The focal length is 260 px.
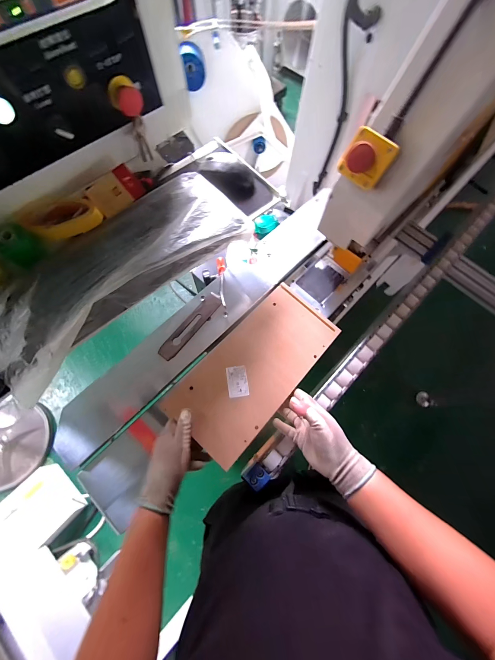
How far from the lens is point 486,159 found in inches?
46.33

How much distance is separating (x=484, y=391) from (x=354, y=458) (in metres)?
1.486

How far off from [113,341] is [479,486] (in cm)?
228.9

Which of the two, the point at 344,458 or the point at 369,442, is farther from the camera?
the point at 369,442

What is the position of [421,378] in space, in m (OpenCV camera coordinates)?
(1.162, 0.325, 1.720)

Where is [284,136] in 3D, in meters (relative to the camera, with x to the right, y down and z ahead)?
(0.197, -1.020, 1.357)

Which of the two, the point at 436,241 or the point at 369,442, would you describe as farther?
the point at 369,442

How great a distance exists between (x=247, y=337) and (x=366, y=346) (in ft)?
0.902

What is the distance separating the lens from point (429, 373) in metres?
1.662

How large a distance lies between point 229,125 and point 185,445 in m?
1.474

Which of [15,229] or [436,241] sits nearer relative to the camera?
[15,229]

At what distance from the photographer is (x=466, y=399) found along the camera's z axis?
4.871 ft

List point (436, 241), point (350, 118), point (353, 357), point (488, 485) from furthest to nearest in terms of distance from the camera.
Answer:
point (488, 485) → point (436, 241) → point (350, 118) → point (353, 357)

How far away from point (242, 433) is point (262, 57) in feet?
8.502

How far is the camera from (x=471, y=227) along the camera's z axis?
0.709m

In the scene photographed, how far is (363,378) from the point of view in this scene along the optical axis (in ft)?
4.975

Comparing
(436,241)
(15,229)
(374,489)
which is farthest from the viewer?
(436,241)

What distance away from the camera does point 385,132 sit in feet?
1.302

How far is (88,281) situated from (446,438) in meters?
2.097

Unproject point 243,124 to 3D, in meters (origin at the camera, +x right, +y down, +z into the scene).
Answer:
(-0.018, -1.024, 1.280)

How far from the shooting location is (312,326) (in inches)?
22.11

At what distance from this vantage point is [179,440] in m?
0.419

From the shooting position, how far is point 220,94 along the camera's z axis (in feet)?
3.849
